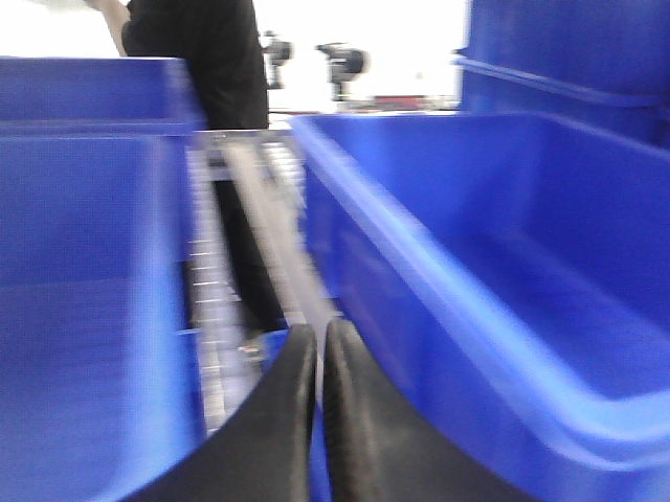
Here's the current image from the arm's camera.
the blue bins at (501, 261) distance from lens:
0.66 metres
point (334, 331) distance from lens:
0.11 metres
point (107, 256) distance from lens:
0.53 metres
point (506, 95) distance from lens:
0.85 metres
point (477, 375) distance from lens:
0.26 metres
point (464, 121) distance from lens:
0.63 metres
